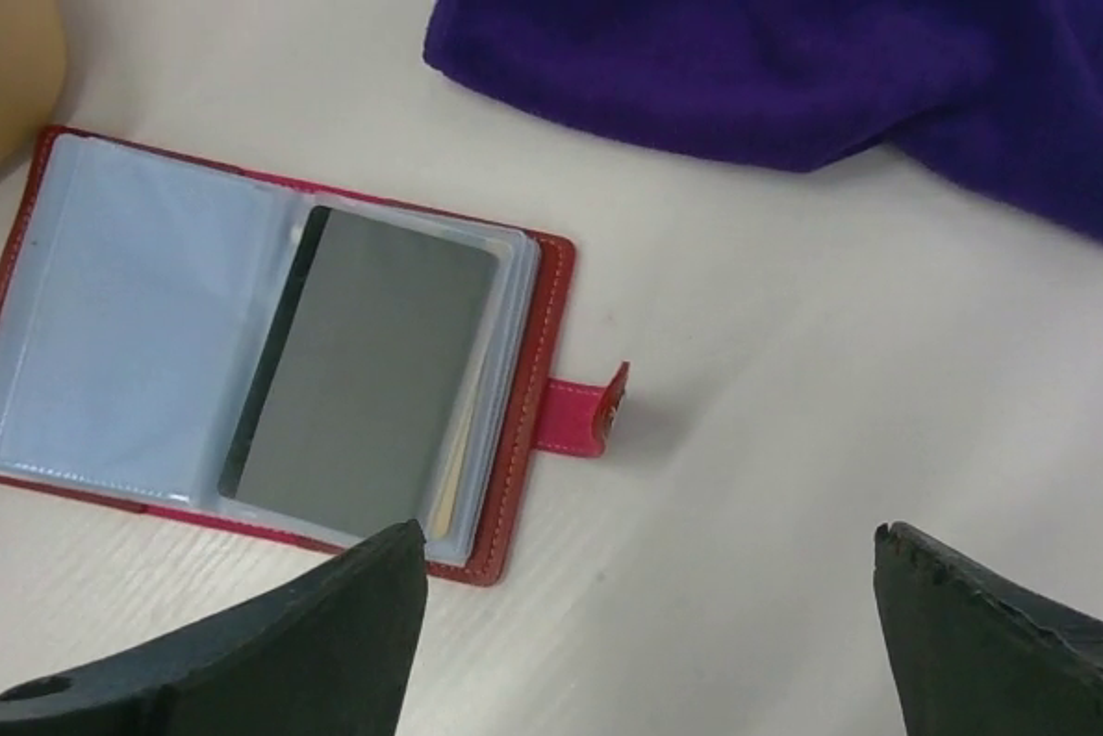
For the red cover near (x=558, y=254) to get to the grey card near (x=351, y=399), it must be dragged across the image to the left.
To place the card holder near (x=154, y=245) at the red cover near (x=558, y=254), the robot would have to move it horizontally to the right in the image.
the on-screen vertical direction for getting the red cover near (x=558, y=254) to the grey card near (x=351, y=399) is down
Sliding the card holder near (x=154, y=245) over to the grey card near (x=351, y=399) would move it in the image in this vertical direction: down.
